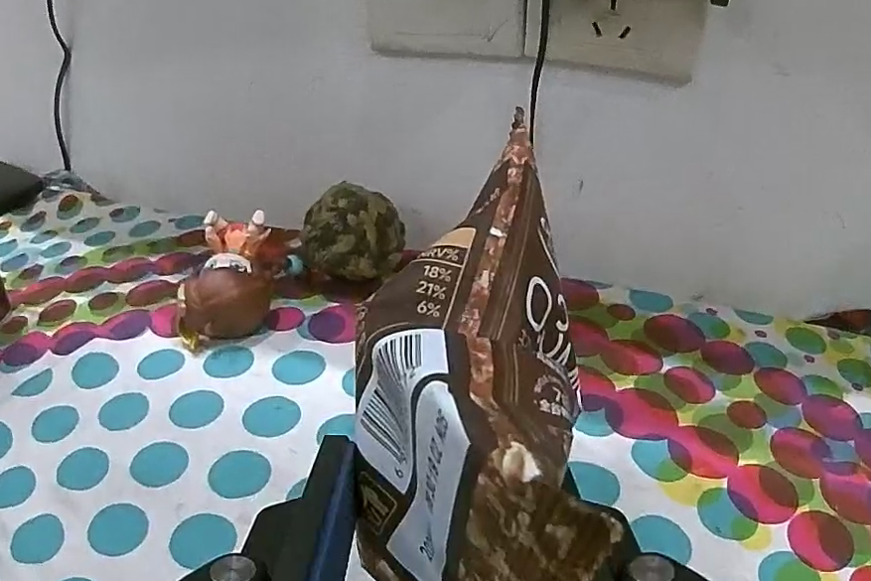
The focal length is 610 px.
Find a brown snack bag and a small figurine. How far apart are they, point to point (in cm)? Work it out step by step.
Brown snack bag: pixel (492, 378), depth ≈ 9.1 cm
Small figurine: pixel (233, 290), depth ≈ 27.0 cm
Offset in the image plane ≈ 10.4 cm
Depth offset = 27.0 - 9.1 = 17.9 cm
Total distance = √(offset in the image plane² + depth offset²) = √(10.4² + 17.9²) = 20.7 cm
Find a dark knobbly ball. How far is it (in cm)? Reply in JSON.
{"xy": [355, 230], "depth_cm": 30.3}
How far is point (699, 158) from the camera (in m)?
0.283
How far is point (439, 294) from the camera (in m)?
0.108
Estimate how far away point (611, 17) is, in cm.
26.0
